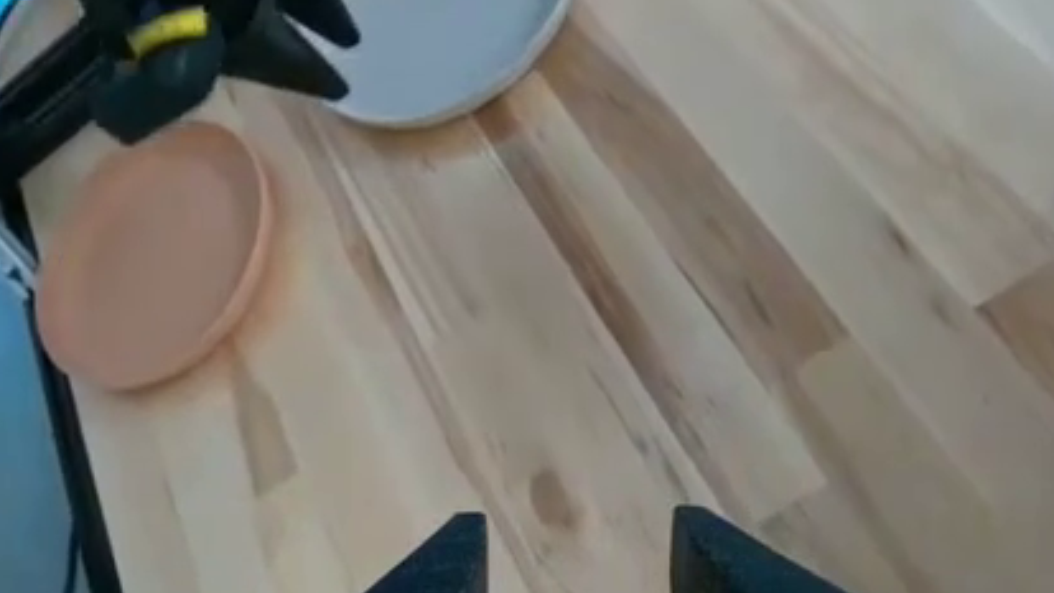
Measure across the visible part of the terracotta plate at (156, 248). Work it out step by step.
Real span ≈ 18.5 cm
Opposite edges: (80, 378), (235, 135)
Span in pixels = √((235 − 80)² + (378 − 135)²) = 288 px
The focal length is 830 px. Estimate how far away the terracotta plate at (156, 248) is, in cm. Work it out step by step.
Distance = focal length × real span ÷ span in pixels = 830 × 18.5 ÷ 288 = 53.3 cm
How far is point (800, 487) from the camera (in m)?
0.352
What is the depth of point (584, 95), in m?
0.451
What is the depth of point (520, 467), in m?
0.404
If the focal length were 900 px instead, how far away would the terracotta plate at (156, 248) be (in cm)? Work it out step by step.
Distance = focal length × real span ÷ span in pixels = 900 × 18.5 ÷ 288 = 57.8 cm
